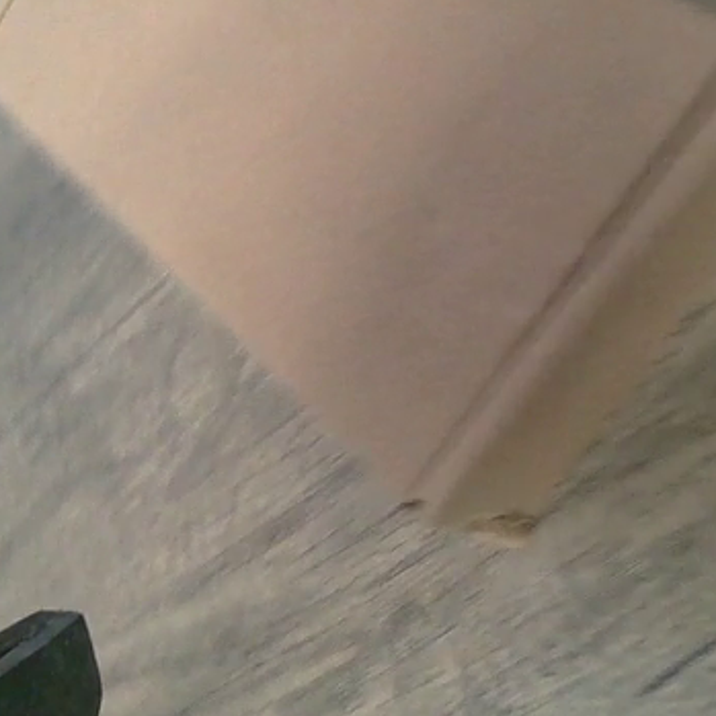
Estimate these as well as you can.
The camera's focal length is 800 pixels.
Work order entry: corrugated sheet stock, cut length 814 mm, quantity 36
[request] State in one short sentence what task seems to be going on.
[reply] A gripper seems to be approaching or handling a flat-sided tan object on a wood-grained surface.
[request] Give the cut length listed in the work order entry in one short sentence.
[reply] The cut length listed is 814 mm.
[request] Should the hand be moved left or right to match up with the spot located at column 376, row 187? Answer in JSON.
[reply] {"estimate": "left"}
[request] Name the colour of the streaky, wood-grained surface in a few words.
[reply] Greyish, with darker streaks
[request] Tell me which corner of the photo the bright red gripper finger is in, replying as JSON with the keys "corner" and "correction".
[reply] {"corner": "bottom left", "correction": "The gripper finger is dark, nearly black, not bright red."}
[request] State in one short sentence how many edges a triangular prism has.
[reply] A triangular prism has nine edges.
